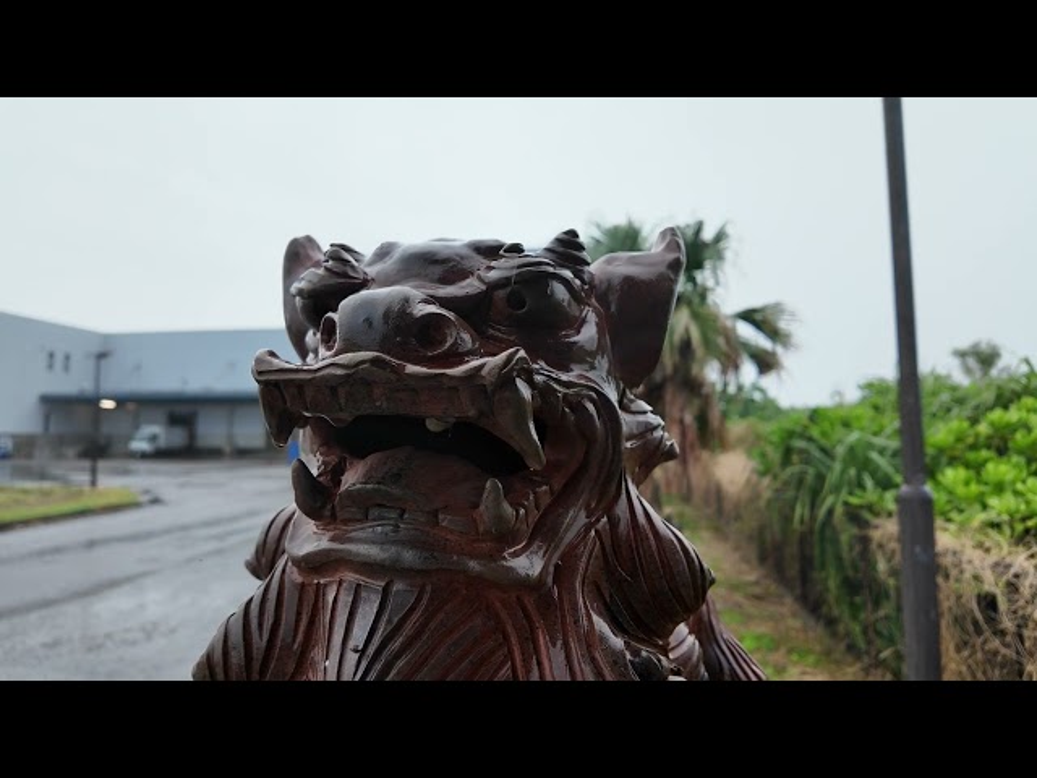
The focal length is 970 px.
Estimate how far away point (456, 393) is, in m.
1.599
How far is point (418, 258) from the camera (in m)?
1.871
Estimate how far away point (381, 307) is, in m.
1.695
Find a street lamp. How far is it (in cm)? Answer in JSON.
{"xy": [913, 428], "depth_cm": 469.4}
